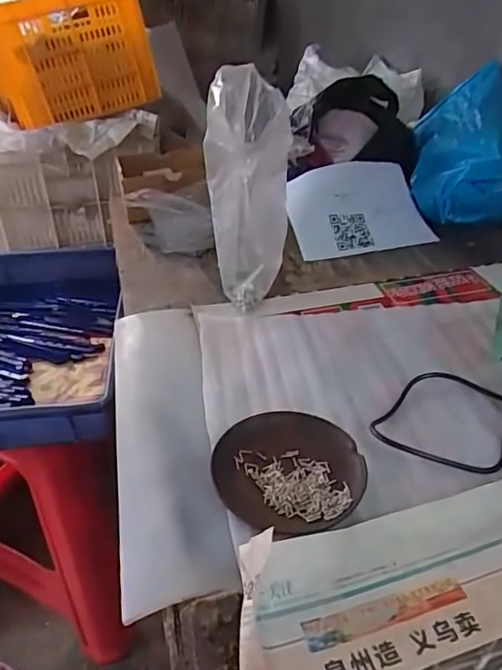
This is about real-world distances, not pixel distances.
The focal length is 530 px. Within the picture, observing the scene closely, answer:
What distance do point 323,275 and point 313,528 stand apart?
0.38 metres

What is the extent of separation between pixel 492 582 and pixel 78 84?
4.100ft

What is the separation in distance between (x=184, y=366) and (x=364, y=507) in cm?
22.2

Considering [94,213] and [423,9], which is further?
[94,213]

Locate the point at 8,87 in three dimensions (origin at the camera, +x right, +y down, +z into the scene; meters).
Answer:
(-0.587, -0.600, 1.271)

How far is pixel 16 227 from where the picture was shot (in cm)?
127.2

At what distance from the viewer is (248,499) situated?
0.39 meters

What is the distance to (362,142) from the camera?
0.79 metres

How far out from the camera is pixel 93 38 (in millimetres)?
1204

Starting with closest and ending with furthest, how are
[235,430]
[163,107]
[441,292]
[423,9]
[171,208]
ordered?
[235,430], [441,292], [171,208], [423,9], [163,107]

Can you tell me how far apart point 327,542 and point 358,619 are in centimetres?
4.9

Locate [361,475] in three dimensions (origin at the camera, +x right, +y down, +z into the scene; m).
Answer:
(0.085, 0.108, 0.405)

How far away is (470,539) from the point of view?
36.9 centimetres

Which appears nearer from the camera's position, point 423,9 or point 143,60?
point 423,9

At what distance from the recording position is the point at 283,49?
1610 mm

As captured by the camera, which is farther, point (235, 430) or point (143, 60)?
point (143, 60)

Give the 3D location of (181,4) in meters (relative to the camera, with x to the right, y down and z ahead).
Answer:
(-0.221, -1.043, 1.659)

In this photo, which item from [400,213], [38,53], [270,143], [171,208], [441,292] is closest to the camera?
[270,143]

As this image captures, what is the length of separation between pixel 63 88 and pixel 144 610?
116.9 centimetres

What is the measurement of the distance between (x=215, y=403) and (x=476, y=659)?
0.27 m

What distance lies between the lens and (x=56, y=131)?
1159mm

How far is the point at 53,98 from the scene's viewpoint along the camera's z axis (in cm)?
119.3

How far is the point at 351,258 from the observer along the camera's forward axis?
718 millimetres
